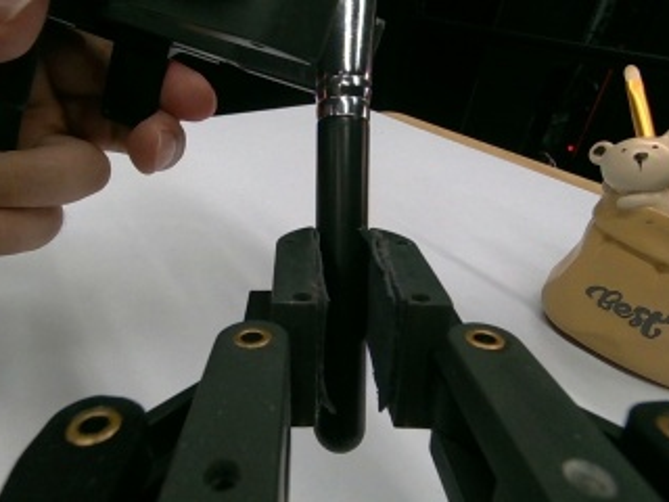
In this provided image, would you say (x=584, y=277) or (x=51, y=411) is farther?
(x=584, y=277)

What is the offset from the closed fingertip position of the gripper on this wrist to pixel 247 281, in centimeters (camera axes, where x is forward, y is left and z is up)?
(13.9, 5.0, -1.0)

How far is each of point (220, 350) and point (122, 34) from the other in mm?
122

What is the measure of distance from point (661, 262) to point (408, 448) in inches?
5.10

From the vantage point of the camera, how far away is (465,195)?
0.39 metres

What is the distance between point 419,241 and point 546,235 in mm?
103

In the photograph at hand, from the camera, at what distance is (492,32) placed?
1.21 m

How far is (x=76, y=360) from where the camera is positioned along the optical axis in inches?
7.40

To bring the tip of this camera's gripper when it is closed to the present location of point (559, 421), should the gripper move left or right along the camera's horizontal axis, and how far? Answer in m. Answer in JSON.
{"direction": "right", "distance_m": 0.024}

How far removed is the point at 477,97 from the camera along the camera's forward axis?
138.8 cm

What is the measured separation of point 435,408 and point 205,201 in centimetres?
28.4

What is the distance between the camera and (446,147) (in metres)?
0.50

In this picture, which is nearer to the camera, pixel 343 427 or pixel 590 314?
pixel 343 427

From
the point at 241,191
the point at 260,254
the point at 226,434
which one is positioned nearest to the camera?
the point at 226,434

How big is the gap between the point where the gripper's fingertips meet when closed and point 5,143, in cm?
10.7

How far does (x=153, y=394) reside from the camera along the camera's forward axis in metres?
0.18

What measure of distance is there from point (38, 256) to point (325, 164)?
0.23 metres

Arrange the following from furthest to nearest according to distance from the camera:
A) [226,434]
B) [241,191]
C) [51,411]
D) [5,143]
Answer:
[241,191] > [51,411] > [5,143] > [226,434]

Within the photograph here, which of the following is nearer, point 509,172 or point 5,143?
point 5,143

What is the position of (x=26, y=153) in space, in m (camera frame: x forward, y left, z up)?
(0.127, 0.091, 0.029)

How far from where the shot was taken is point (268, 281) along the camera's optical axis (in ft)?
0.83

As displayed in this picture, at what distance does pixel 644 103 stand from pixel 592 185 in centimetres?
26.0

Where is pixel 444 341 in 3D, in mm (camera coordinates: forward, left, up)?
(71, -17, -14)

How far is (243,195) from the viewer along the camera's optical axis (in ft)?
1.13

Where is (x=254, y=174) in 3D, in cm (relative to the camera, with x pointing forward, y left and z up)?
(38.0, 6.8, 6.4)

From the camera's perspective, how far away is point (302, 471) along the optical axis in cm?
15.9

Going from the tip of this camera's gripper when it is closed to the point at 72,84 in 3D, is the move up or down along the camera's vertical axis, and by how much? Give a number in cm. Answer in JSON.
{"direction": "up", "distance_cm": 6.3}
